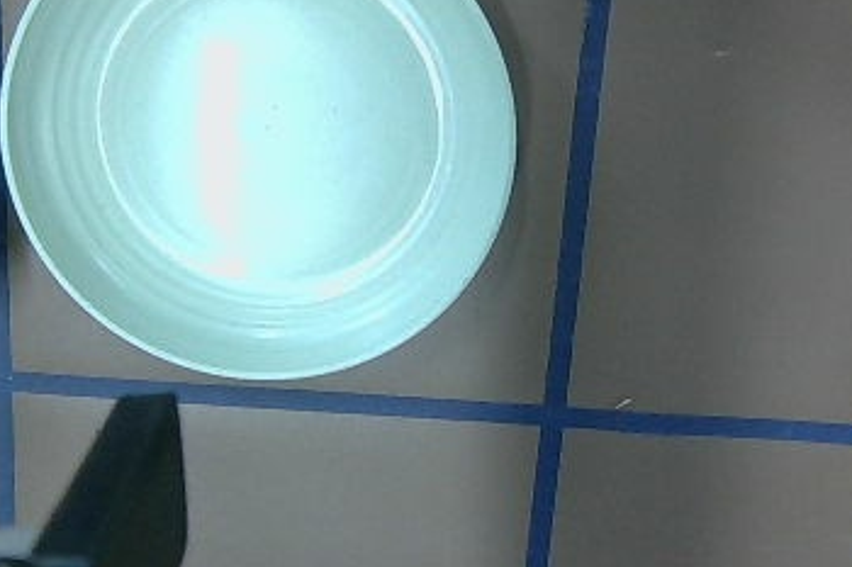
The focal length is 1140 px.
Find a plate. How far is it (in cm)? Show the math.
Location: (256, 103)
Edge pixels: (1, 127), (514, 127)
Apparent size = 514 - 1 = 513 px
Actual size ≈ 19.6 cm
Depth = focal length * actual size / apparent size = 1140 * 19.6 / 513 = 43.6 cm
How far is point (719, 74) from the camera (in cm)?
45.2
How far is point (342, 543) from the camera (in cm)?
50.9
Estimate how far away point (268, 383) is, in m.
0.49
